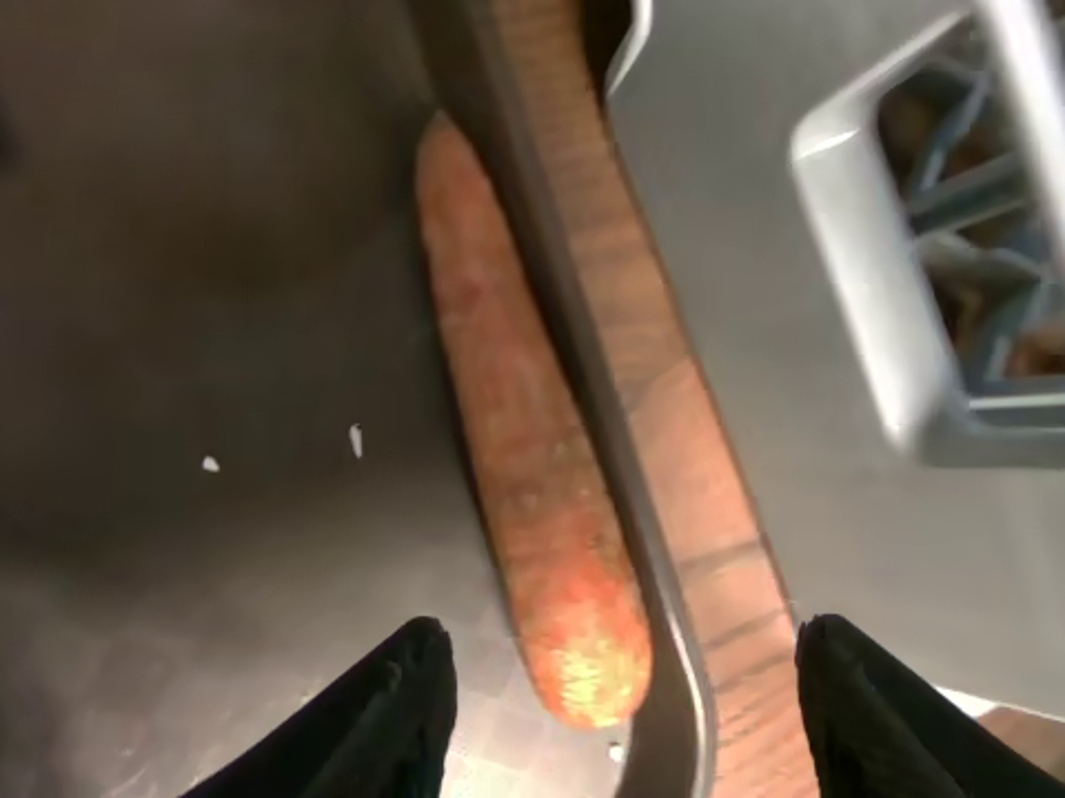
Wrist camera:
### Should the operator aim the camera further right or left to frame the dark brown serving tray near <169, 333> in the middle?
left

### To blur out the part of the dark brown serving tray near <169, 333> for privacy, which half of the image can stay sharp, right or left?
right

